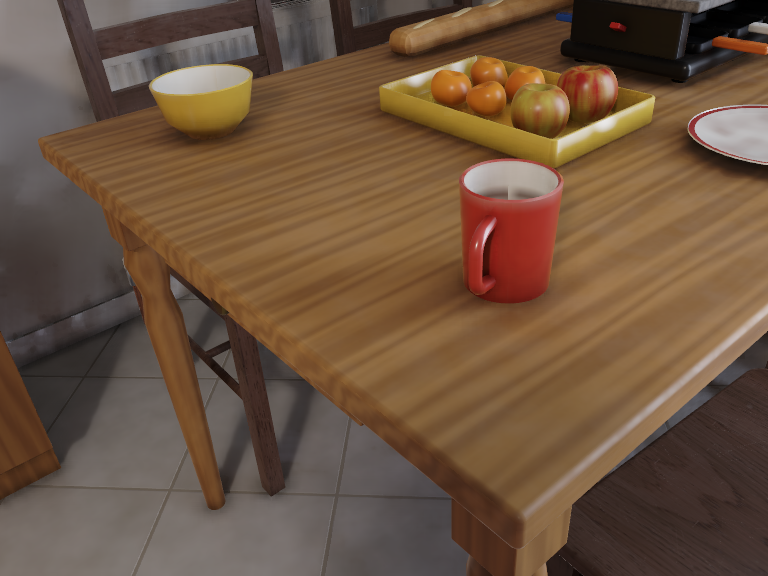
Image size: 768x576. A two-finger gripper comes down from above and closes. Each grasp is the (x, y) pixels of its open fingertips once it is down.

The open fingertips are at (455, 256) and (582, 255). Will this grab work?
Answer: No

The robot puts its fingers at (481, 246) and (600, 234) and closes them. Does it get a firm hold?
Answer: No

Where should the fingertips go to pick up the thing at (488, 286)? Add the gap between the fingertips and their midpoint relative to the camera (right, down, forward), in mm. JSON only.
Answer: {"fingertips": [[454, 223], [568, 215]], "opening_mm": 90, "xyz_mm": [100, -54, 542]}

